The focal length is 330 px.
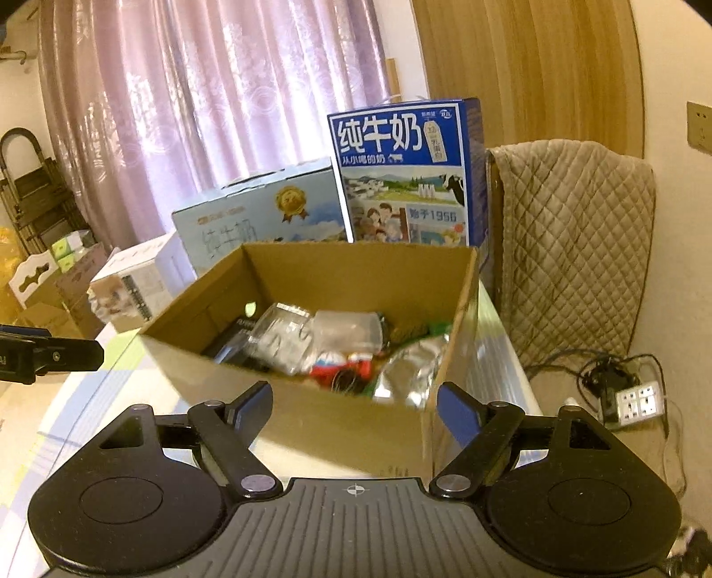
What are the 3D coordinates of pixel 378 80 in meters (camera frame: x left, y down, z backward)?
(-0.088, -0.900, -1.097)

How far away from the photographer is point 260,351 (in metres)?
0.386

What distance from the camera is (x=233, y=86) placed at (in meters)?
1.125

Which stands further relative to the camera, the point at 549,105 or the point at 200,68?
the point at 200,68

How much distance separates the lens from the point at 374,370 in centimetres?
36.8

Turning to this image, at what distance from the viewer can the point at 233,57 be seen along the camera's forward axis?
1.046 meters

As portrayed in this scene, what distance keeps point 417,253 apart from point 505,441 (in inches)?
12.26

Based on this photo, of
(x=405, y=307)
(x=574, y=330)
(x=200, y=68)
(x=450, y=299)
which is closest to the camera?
(x=450, y=299)

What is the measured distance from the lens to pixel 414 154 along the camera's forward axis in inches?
17.10

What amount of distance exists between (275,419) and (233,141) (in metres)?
1.385

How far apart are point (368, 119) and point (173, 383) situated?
455 mm

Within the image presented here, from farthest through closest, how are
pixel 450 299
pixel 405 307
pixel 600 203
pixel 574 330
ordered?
pixel 574 330, pixel 600 203, pixel 405 307, pixel 450 299

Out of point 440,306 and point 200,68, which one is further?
point 200,68

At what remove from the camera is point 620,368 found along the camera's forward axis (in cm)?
63.0

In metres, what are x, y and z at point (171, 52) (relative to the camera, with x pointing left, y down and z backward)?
(0.808, -1.123, -0.965)

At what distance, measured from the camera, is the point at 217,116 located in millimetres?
1190

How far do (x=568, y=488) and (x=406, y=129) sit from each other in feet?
1.534

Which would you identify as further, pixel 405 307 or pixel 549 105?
pixel 549 105

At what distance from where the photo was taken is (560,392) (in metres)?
0.657

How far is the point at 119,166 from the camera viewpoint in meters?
1.288

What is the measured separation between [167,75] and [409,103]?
134.4 centimetres

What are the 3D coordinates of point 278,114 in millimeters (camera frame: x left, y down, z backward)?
(330, -830, -1228)

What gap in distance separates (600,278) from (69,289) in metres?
1.658
